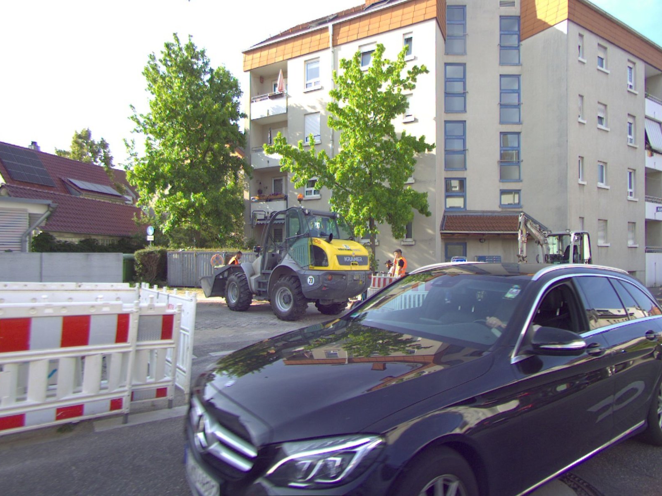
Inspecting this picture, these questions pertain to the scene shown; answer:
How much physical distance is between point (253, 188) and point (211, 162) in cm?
292

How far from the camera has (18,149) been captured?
2768 centimetres

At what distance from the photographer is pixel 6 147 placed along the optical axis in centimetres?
2697

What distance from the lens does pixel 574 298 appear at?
3441mm

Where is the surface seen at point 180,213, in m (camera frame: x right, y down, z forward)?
(-7.97, -1.76, 21.16)

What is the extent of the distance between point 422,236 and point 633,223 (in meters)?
13.0

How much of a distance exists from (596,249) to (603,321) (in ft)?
68.2

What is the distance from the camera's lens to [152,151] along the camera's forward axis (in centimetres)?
2032

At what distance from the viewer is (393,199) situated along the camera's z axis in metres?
15.1

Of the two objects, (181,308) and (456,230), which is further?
(456,230)

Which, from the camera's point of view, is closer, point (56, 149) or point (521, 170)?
point (521, 170)

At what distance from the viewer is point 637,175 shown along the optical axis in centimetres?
2331

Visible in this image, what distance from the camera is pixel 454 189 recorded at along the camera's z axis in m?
20.7

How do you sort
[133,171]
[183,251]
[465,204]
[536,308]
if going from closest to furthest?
[536,308], [183,251], [133,171], [465,204]

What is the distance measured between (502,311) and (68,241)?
21.8m

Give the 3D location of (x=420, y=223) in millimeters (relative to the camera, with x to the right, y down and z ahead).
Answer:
(4049, -1059, 18847)

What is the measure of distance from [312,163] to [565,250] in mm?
9921

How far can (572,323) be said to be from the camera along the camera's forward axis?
3179 mm

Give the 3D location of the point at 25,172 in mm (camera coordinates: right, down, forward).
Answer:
(-20789, -4921, 26813)

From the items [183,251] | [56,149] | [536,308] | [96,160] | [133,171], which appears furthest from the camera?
[96,160]

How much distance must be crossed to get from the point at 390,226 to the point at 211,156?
9.90 m

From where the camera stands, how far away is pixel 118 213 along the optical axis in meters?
25.1
